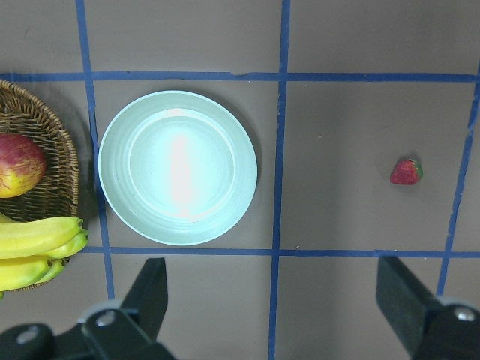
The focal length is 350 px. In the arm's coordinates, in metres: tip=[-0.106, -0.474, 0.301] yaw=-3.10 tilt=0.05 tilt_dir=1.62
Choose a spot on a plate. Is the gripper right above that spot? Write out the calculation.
Plate: at (177, 161)
Spot straight below the gripper: (259, 149)
Gap right in the image ≈ -0.107 m
Gap up in the image ≈ -0.013 m
Image right, in the arm's axes = (cos(yaw), sin(yaw)) = (cos(-3.10), sin(-3.10)) = (-0.999, -0.042)
Image up, in the arm's axes = (-sin(yaw), cos(yaw)) = (0.042, -0.999)
Move = gap right × image right + gap up × image up = -0.107 × (-0.999, -0.042) + (-0.013) × (0.042, -0.999) = (0.106, 0.017) m
New position = tip + move = (-0.106, -0.474) + (0.106, 0.017) = (0.000, -0.457) m
Length of the move = √(0.106² + 0.017²) = 0.107 m
Lined up (within 0.02 m)? 0.107 ≥ 0.02, so no
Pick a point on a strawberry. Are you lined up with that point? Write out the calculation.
Strawberry: at (407, 172)
Spot straight below the gripper: (259, 149)
Gap right in the image ≈ 0.181 m
Gap up in the image ≈ -0.029 m
Image right, in the arm's axes = (cos(yaw), sin(yaw)) = (cos(-3.10), sin(-3.10)) = (-0.999, -0.042)
Image up, in the arm's axes = (-sin(yaw), cos(yaw)) = (0.042, -0.999)
Move = gap right × image right + gap up × image up = 0.181 × (-0.999, -0.042) + (-0.029) × (0.042, -0.999) = (-0.182, 0.021) m
New position = tip + move = (-0.106, -0.474) + (-0.182, 0.021) = (-0.288, -0.453) m
Length of the move = √((-0.182)² + 0.021²) = 0.183 m
Lined up (within 0.02 m)? 0.183 ≥ 0.02, so no
